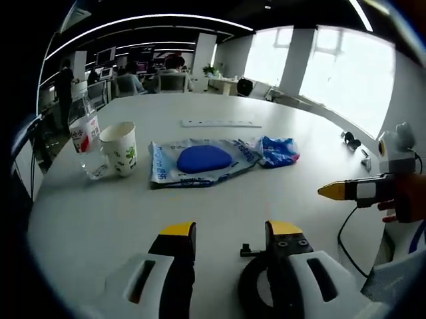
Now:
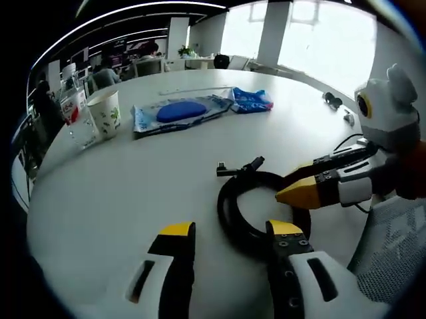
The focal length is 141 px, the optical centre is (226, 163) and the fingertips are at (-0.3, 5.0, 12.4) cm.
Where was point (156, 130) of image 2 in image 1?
[177, 183]
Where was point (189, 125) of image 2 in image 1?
[213, 182]
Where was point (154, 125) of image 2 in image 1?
[174, 175]
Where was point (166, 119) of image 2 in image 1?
[187, 168]
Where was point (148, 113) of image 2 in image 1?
[168, 156]
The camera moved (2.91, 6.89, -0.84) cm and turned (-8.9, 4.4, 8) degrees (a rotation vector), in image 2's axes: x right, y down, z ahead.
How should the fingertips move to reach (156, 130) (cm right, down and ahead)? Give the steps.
In image 1: (177, 183)
Lens distortion: too large to triangulate
Estimated depth ~ 22.0 cm
Right of the camera ~ -12.1 cm
Down from the camera ~ -5.8 cm
From the fingertips = (right, down, depth) - fingertips = (-12.1, -5.8, 22.0) - (-0.3, 5.0, 12.4) = (-11.8, -10.8, 9.6) cm
Between the fingers? no
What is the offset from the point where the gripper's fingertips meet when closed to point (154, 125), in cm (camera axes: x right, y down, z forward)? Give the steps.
In image 1: (174, 175)
Lens distortion: too large to triangulate
Estimated depth ~ 22.7 cm
Right of the camera ~ -13.2 cm
Down from the camera ~ -7.0 cm
From the fingertips = (right, down, depth) - fingertips = (-13.2, -7.0, 22.7) - (-0.3, 5.0, 12.4) = (-12.9, -12.0, 10.3) cm
Between the fingers? no
